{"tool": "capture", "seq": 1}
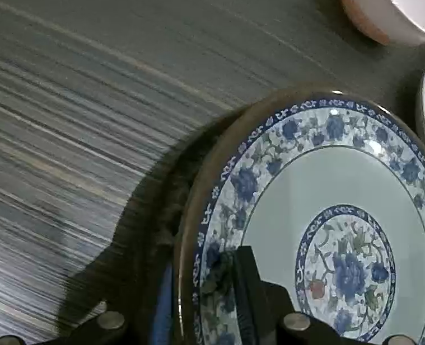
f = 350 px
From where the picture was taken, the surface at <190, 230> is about 12.4 cm away.
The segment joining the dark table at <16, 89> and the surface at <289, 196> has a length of 16.3 cm.
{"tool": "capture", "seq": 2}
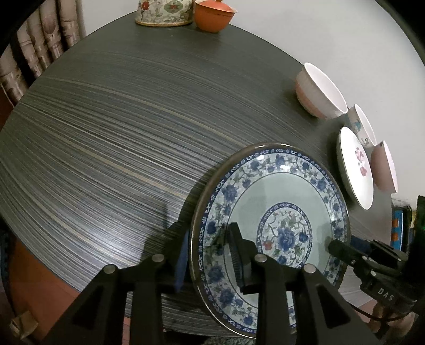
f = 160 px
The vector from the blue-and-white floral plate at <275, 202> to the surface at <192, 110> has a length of 14.0 cm.
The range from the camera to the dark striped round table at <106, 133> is 14.2 cm.
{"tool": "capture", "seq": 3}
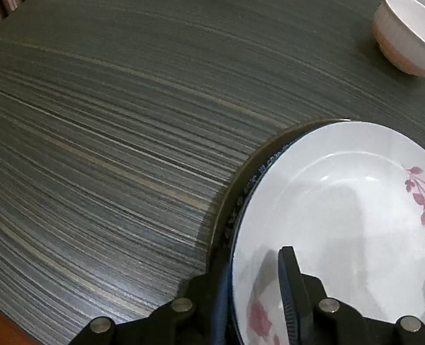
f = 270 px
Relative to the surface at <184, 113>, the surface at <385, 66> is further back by 4.4 cm.
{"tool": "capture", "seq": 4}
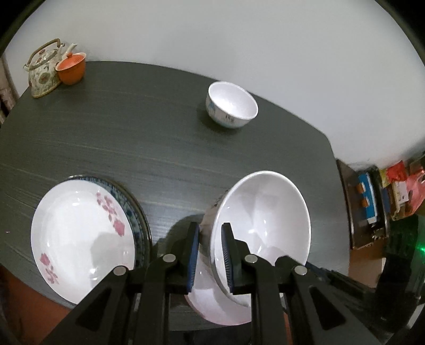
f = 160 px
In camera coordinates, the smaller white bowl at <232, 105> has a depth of 34.4 cm.
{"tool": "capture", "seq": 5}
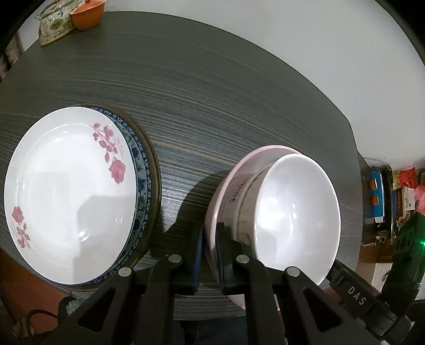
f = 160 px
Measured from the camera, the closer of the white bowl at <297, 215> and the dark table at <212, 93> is the white bowl.
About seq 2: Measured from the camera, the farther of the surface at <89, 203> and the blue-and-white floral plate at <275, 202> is the blue-and-white floral plate at <275, 202>.
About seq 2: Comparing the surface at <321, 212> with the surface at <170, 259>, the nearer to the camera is the surface at <170, 259>.
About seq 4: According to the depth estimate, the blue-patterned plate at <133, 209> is 19.6 cm from the camera.
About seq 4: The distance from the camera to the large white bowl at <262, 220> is 16.9 cm.
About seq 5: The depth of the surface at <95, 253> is 11.4 cm.
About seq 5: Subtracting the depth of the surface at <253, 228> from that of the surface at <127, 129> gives 4.5 cm.
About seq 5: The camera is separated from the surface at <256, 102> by 24.4 cm.
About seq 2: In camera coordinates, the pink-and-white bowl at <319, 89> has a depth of 17.9 cm.
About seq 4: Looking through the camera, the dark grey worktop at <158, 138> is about 27.3 cm away.
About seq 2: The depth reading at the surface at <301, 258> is 15.3 cm.
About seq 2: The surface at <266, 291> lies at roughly 5.3 cm from the camera.
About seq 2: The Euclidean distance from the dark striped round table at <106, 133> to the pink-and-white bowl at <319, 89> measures 29.1 cm.
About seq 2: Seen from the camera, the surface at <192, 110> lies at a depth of 18.0 cm.
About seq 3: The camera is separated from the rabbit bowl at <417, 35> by 16.6 cm.
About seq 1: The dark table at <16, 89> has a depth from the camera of 16.9 cm.
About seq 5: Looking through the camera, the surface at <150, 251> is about 14.8 cm away.
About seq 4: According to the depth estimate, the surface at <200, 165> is 28.3 cm from the camera.
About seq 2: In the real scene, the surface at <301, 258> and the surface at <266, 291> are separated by 13.5 cm, point to point.
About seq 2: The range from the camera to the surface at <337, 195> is 17.0 cm.
